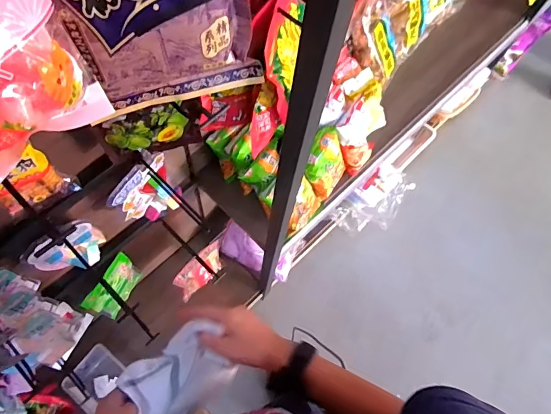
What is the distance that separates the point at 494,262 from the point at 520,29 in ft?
2.713

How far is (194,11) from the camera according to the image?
0.318 metres

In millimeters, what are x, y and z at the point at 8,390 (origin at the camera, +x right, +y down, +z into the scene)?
(-505, 346, 695)

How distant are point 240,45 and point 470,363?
1390 millimetres

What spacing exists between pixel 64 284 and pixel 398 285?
107.9cm

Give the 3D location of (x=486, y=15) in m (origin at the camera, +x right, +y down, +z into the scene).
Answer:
(0.655, -0.600, 1.314)

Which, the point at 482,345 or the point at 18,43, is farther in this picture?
the point at 482,345

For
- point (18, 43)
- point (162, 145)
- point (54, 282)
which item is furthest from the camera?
point (54, 282)

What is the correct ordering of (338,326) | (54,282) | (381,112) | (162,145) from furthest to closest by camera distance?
(338,326) → (381,112) → (54,282) → (162,145)

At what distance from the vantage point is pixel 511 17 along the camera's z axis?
1315mm

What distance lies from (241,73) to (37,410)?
3.043ft

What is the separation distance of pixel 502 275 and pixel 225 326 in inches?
57.57

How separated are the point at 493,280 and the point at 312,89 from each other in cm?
146.4

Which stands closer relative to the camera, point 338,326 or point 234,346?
point 234,346

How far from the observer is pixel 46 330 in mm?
678

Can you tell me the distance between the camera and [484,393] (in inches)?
54.14

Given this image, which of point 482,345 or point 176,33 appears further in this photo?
point 482,345

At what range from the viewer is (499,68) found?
1.592 meters

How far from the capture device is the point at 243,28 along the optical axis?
1.176 ft

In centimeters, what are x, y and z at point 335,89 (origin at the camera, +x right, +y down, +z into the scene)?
(14.3, -28.5, 98.4)

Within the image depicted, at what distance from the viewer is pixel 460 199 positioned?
5.487ft

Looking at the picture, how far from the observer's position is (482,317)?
4.608 feet

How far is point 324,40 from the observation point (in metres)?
0.350
